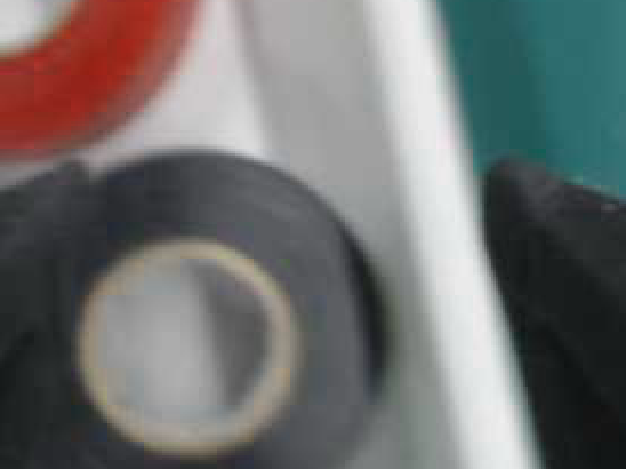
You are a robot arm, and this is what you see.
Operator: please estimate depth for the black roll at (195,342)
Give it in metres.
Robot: 0.283 metres
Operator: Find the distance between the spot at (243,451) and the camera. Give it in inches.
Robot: 9.9 inches
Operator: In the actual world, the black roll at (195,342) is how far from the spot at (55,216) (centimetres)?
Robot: 13.1 centimetres
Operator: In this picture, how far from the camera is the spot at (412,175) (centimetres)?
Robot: 23.8 centimetres
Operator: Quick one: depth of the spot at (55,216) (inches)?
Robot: 6.0 inches
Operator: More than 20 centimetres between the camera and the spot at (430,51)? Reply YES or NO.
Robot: YES
